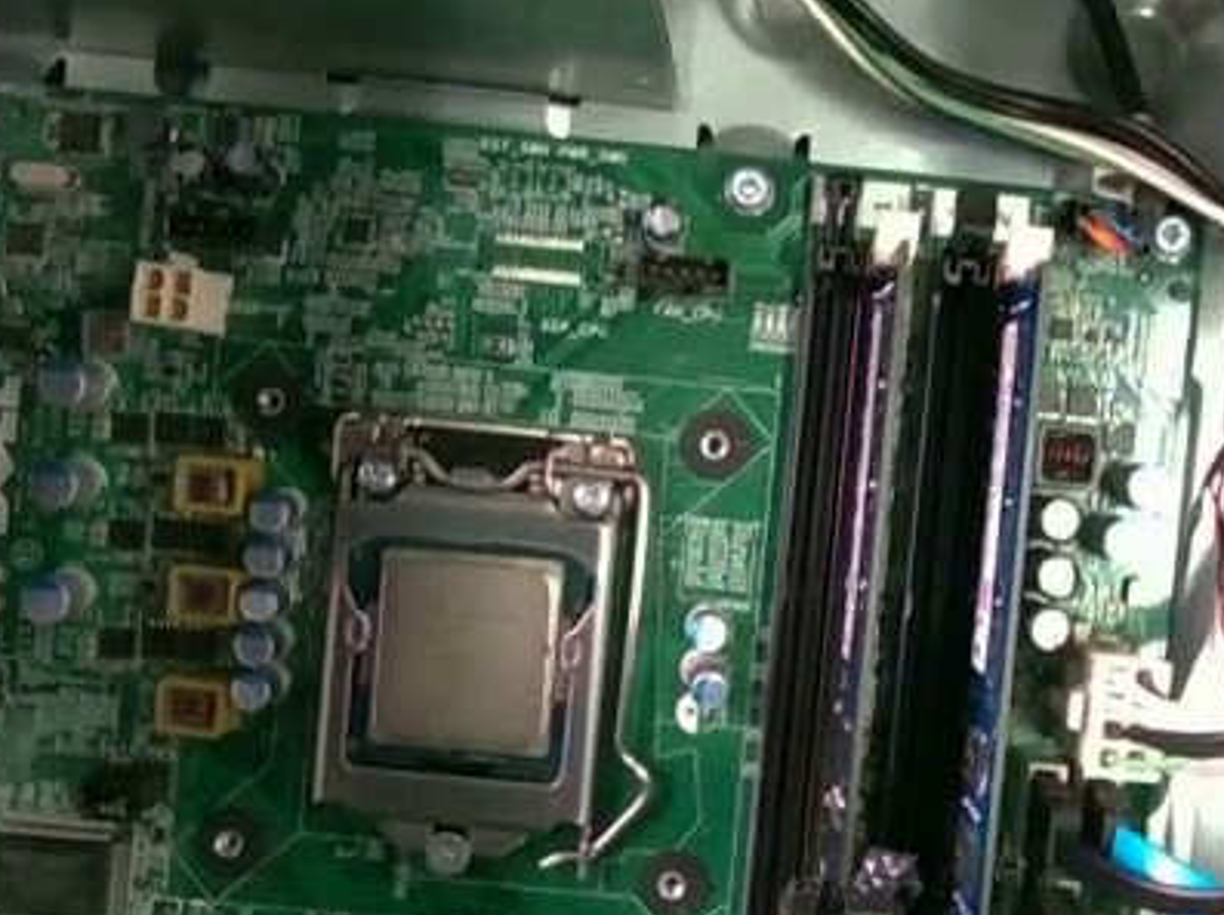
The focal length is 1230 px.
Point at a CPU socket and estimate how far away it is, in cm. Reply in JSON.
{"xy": [485, 543], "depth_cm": 20.2}
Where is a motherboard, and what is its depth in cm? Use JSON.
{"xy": [383, 562], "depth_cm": 20.1}
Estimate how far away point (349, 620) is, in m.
0.201
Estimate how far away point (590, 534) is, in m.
0.204
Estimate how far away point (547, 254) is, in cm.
20.7
